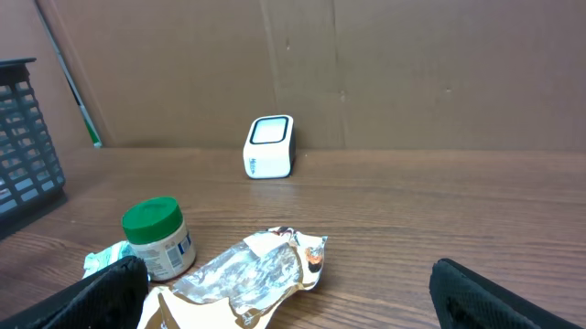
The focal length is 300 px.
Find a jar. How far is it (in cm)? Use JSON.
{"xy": [153, 223], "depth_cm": 32.9}
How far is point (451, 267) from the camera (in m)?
0.083
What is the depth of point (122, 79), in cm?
82.8
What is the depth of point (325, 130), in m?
0.650
